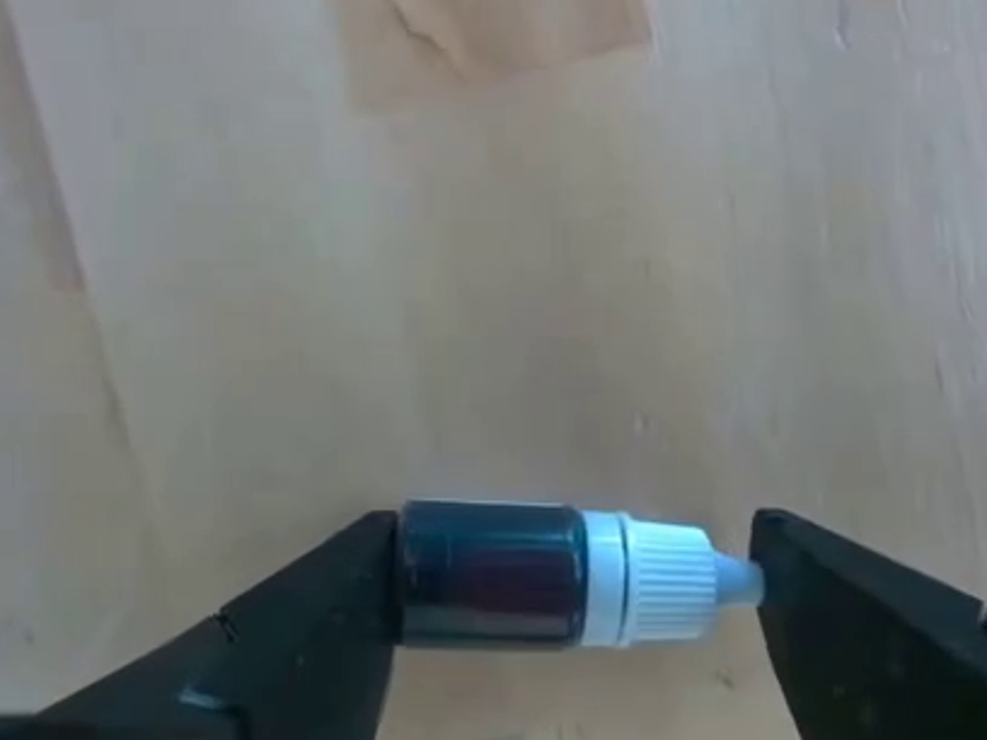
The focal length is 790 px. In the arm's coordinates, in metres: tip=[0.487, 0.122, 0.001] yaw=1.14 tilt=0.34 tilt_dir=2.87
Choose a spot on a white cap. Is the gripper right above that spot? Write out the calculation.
White cap: pixel (659, 579)
Spot straight below the gripper: (596, 555)
Gap right in the image ≈ 0.007 m
Gap up in the image ≈ 0.000 m
Image right, in the arm's axes = (cos(yaw), sin(yaw)) = (cos(1.14), sin(1.14)) = (0.418, 0.909)
Image up, in the arm's axes = (-sin(yaw), cos(yaw)) = (-0.909, 0.418)
Move = gap right · image right + gap up · image up = 0.007 · (0.418, 0.909) + 0.000 · (-0.909, 0.418) = (0.003, 0.006) m
New position = tip + move = (0.487, 0.122) + (0.003, 0.006) = (0.490, 0.128) m
Length of the move = √(0.003² + 0.006²) = 0.007 m
Lined up (within 0.02 m)? 0.007 < 0.02, so yes
